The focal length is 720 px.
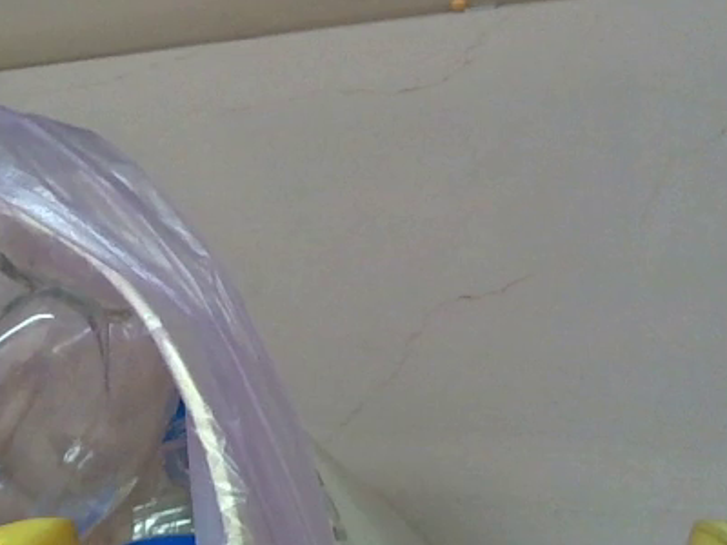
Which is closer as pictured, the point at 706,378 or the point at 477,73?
the point at 706,378

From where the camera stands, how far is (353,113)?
0.53 m

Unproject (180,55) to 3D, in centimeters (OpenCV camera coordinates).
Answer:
(-15.4, -18.4, 61.3)

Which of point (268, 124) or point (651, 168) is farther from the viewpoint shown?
point (268, 124)

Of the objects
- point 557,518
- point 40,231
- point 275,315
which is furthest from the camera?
point 275,315

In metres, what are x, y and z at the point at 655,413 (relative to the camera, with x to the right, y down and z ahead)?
(0.158, 0.076, 0.380)

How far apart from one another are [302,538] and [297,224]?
0.39m

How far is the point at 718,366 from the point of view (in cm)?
38.1

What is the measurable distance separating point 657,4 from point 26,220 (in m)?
0.47

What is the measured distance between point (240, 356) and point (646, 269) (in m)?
0.34

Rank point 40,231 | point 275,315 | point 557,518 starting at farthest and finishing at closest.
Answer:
point 275,315
point 557,518
point 40,231

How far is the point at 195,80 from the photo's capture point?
0.59 meters

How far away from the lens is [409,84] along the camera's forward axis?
526mm

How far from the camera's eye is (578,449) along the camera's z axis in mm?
385

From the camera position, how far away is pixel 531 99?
48.8 cm

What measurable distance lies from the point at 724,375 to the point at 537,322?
0.343ft

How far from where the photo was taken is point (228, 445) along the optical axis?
120 mm

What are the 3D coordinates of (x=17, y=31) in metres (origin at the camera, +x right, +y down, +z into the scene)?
(-0.315, -0.219, 0.659)

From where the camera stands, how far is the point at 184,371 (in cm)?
12.6

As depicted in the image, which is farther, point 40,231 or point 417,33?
point 417,33

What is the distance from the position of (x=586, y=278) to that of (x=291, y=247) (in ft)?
0.65

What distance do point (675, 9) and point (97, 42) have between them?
19.16 inches

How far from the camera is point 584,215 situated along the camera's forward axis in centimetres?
44.2
